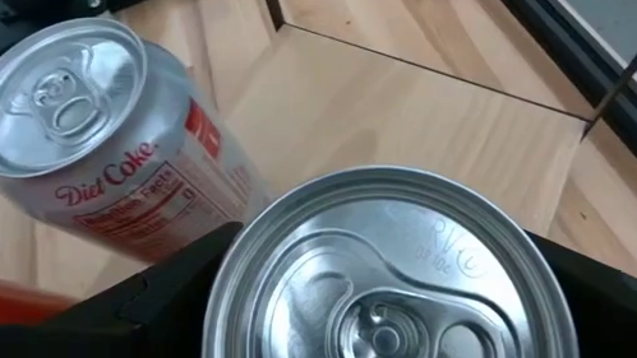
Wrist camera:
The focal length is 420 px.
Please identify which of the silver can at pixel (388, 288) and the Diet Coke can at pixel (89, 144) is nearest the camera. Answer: the silver can
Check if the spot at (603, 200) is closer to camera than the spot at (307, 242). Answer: no
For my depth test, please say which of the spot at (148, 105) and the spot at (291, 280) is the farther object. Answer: the spot at (148, 105)
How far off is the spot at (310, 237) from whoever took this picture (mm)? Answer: about 74 millimetres
